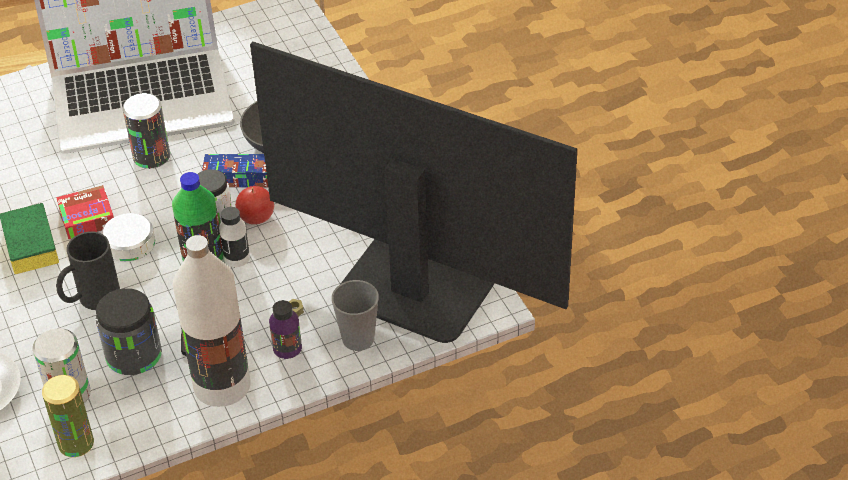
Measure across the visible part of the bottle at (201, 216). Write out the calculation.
Physical size ≈ 6.6 cm
Edges: (175, 221), (217, 214)
Apparent size = √((217 − 175)² + (221 − 214)²) = 43 px
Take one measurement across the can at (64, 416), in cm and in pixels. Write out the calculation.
Physical size ≈ 5.0 cm
Edges: (50, 421), (85, 411)
Apparent size = √((85 − 50)² + (421 − 411)²) = 36 px
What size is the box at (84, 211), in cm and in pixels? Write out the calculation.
Physical size ≈ 7.9 cm
Edges: (62, 218), (109, 205)
Apparent size = √((109 − 62)² + (218 − 205)²) = 49 px
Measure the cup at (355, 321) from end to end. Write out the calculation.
Physical size ≈ 10.9 cm
Edges: (355, 280), (355, 350)
Apparent size = 350 − 280 = 70 px
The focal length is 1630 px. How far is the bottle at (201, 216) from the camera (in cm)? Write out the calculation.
Distance from the camera = focal length × physical size / apparent size = 1630 × 6.6 / 43 = 250.2 cm
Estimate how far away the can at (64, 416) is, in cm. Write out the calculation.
Distance from the camera = focal length × physical size / apparent size = 1630 × 5.0 / 36 = 226.4 cm
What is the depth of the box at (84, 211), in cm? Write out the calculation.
Distance from the camera = focal length × physical size / apparent size = 1630 × 7.9 / 49 = 262.8 cm
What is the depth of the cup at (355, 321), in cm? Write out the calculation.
Distance from the camera = focal length × physical size / apparent size = 1630 × 10.9 / 70 = 253.8 cm
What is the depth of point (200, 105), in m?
2.93
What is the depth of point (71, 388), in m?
2.32
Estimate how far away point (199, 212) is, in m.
2.57
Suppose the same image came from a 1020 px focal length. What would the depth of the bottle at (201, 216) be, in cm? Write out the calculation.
Distance from the camera = focal length × physical size / apparent size = 1020 × 6.6 / 43 = 156.6 cm
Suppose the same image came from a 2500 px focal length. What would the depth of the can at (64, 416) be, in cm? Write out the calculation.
Distance from the camera = focal length × physical size / apparent size = 2500 × 5.0 / 36 = 347.2 cm
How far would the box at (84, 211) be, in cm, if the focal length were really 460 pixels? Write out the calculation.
Distance from the camera = focal length × physical size / apparent size = 460 × 7.9 / 49 = 74.2 cm
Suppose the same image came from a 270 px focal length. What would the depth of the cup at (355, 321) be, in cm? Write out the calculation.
Distance from the camera = focal length × physical size / apparent size = 270 × 10.9 / 70 = 42.0 cm
